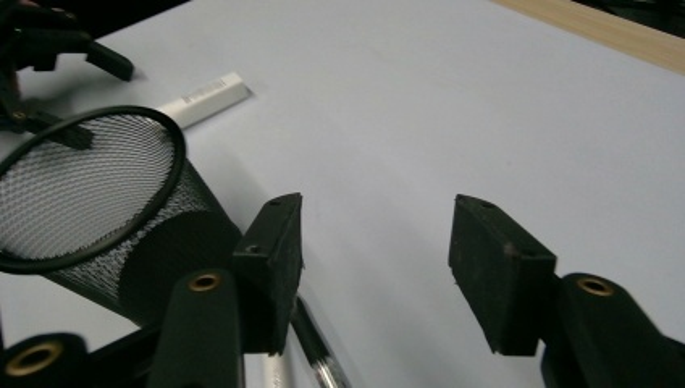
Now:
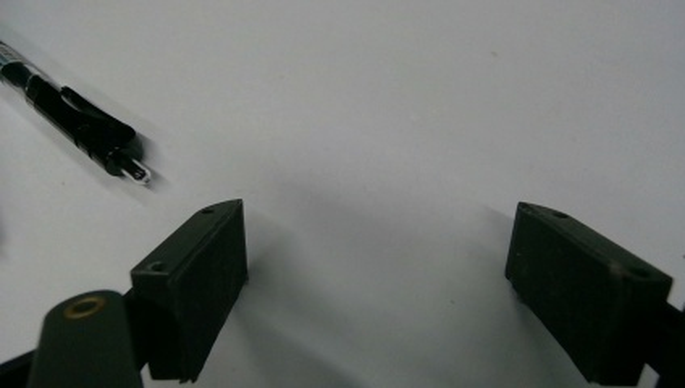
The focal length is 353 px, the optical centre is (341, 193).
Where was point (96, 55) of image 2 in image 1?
[385, 373]
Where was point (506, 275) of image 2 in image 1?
on the gripper
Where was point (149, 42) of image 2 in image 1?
[428, 374]
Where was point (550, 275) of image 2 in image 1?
on the gripper
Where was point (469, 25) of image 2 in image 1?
out of view
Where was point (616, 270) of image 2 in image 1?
on the gripper
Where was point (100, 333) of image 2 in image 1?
on the gripper
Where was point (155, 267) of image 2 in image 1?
on the gripper
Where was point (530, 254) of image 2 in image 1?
on the gripper
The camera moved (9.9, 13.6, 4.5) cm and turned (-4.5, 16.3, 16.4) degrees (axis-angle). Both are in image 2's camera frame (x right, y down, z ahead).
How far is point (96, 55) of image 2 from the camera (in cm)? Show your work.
In image 1: (385, 373)
Lens distortion: small
Without the rotation = (385, 373) rotated by (4.5, -16.3, -16.4) degrees = (329, 333)
Shift in y = 333 - 55 = 278 px
Pixels from centre = 333 - 193 = 140 px
Depth = (focal length × move down - pixels from centre × move ahead) / shift = (353 × 13.6 - 140 × 4.5) / 278 = (4800.8 - 630) / 278 = 4170.8 / 278 = 15.0 cm
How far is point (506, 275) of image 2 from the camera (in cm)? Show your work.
In image 1: it moves with the camera, so can't triangulate
Estimated depth ≈ 10.1 cm
